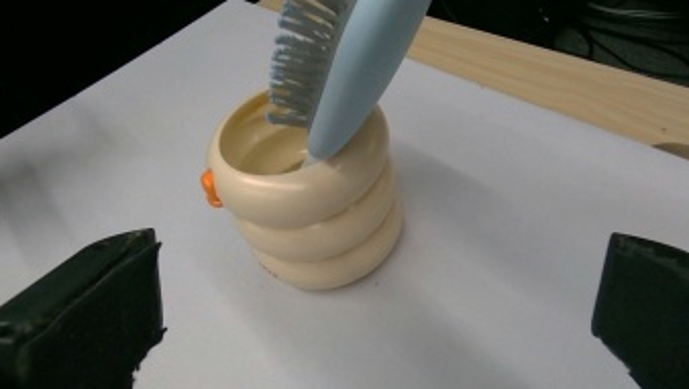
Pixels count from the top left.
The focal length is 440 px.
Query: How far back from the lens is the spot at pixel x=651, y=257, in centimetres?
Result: About 7.5 cm.
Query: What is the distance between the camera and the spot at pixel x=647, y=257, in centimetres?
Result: About 7.5 cm.
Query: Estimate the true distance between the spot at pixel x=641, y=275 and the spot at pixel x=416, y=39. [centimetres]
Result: About 44.7 cm.
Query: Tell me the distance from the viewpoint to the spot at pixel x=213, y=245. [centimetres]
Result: About 32.5 cm.
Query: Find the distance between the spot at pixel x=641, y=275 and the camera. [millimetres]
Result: About 76 mm.
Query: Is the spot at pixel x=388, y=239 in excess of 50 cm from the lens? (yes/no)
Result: No.
